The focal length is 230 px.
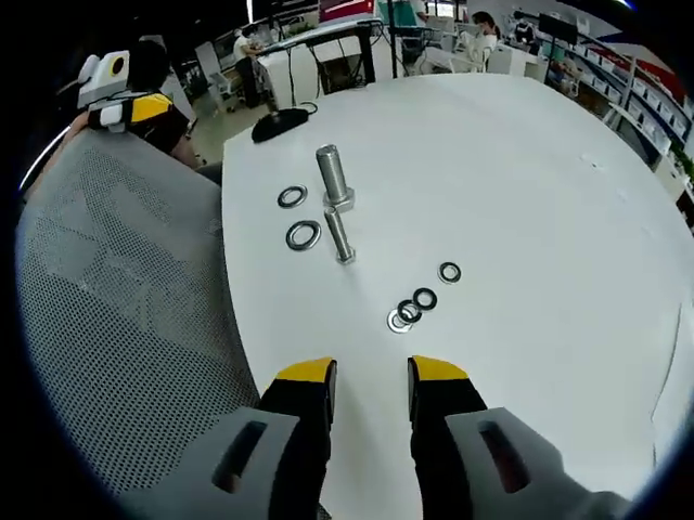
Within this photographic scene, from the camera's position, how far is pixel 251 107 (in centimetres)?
272.9

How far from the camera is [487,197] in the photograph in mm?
213

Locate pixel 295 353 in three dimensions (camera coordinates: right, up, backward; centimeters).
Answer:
(-5.1, -7.3, -15.8)

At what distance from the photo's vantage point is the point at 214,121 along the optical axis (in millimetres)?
2863

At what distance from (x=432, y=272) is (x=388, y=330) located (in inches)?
2.30

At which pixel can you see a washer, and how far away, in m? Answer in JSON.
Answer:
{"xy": [304, 234], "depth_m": 0.215}

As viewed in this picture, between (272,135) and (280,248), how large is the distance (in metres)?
0.255

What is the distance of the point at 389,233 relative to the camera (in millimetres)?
204

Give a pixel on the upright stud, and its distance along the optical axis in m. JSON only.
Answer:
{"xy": [333, 176], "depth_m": 0.190}

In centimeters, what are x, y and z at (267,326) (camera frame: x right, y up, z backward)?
(-7.9, -5.7, -17.2)

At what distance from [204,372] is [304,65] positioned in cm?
202.8

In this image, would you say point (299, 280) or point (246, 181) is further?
point (246, 181)

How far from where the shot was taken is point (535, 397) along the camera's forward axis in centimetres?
11.3

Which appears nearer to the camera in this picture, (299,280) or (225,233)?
(299,280)

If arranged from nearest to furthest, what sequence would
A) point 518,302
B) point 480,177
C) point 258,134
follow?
point 518,302, point 480,177, point 258,134

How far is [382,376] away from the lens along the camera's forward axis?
0.472 ft

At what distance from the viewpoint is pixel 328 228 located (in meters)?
0.215

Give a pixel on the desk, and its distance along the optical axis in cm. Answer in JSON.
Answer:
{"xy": [522, 173], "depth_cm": 22.9}

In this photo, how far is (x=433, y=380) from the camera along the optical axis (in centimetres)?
7.8

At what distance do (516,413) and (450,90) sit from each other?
0.576 m
